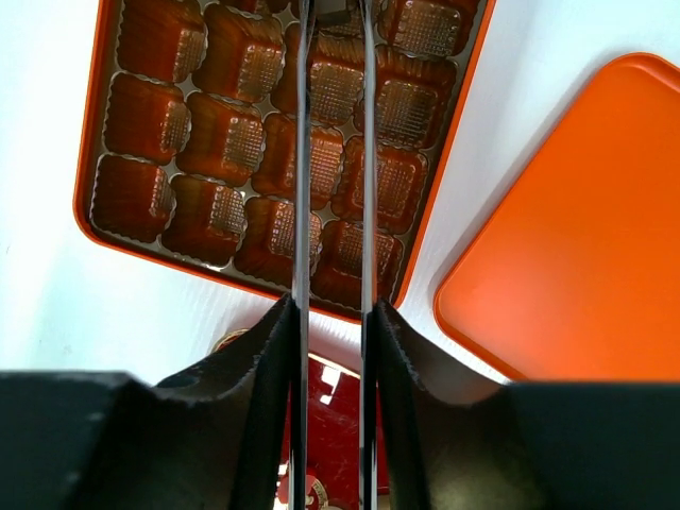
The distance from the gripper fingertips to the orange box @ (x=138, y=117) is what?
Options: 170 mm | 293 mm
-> 170 mm
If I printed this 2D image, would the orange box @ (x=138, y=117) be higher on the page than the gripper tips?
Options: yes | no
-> yes
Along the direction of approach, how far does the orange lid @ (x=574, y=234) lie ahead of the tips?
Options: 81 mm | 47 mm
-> 81 mm
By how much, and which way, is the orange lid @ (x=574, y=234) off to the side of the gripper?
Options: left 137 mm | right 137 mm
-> right 137 mm
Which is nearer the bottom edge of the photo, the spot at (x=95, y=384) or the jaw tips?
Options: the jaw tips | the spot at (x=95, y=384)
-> the spot at (x=95, y=384)
